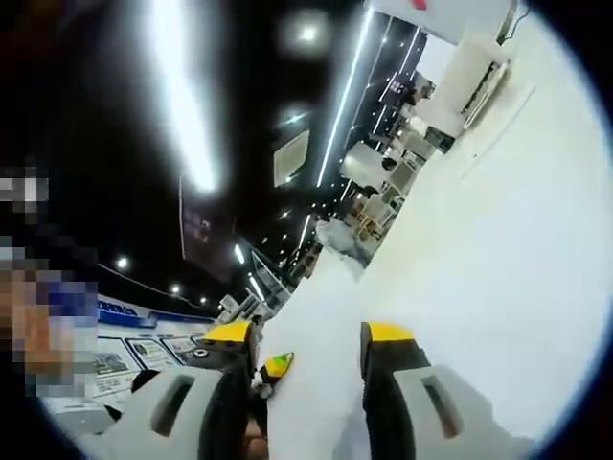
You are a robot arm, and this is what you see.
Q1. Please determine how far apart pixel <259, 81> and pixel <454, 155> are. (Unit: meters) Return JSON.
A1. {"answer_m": 2.490}

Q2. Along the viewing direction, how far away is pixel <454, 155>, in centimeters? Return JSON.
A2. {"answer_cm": 43.5}

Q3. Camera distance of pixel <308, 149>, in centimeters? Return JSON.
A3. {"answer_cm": 390.1}

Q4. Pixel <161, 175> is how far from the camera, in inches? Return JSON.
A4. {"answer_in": 70.9}

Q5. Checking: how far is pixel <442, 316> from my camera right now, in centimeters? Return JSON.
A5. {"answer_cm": 15.4}

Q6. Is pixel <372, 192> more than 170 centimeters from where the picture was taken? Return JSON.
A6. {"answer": true}

